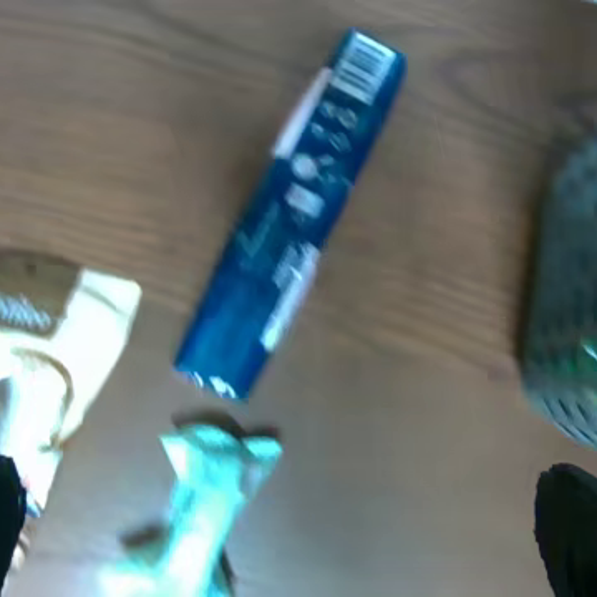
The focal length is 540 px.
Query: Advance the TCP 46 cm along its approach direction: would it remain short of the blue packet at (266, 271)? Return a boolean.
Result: False
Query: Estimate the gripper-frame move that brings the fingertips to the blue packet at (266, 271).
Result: Left 0.8 cm, then down 6.3 cm, then forward 24.6 cm
